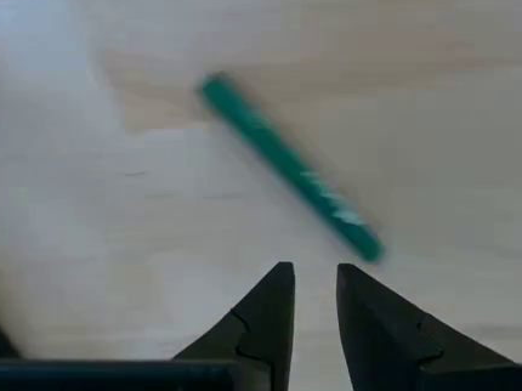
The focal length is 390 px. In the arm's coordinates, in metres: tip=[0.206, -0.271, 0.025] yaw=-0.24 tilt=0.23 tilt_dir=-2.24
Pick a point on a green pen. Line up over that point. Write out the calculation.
Green pen: at (290, 166)
Where the gripper would land: (321, 231)
Gap right in the picture ≈ -0.010 m
Gap up in the picture ≈ 0.024 m
Picture right, in the arm's axes = (cos(yaw), sin(yaw)) = (cos(-0.24), sin(-0.24)) = (0.971, -0.238)
Picture up, in the arm's axes = (-sin(yaw), cos(yaw)) = (0.238, 0.971)
Move = gap right × picture right + gap up × picture up = -0.010 × (0.971, -0.238) + 0.024 × (0.238, 0.971) = (-0.004, 0.026) m
New position = tip + move = (0.206, -0.271) + (-0.004, 0.026) = (0.202, -0.245) m
Distance to move = √((-0.004)² + 0.026²) = 0.026 m
Lined up before the move (within 0.02 m)? 0.026 ≥ 0.02, so no
